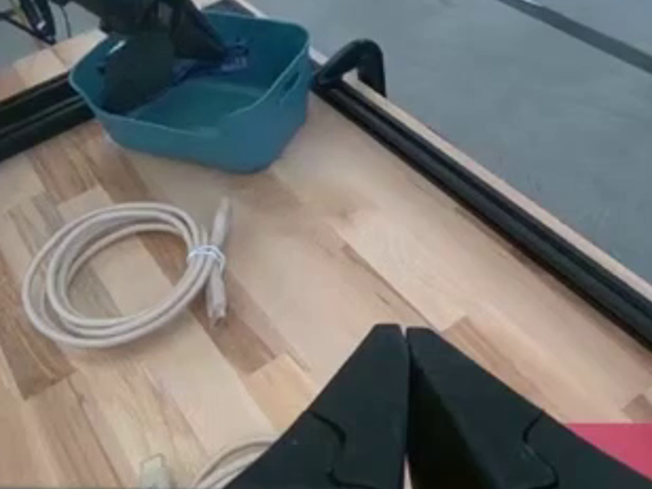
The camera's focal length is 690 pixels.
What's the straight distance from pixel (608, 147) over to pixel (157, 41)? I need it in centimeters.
Approximately 161.8 cm.
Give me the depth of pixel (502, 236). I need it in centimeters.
Looks like 53.5 cm.
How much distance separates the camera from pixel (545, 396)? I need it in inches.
Roughly 17.4 in from the viewpoint.
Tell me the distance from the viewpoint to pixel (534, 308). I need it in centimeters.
Maybe 48.8 cm.
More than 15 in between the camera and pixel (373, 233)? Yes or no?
Yes.
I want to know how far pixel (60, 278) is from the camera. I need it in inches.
22.0 in or so.
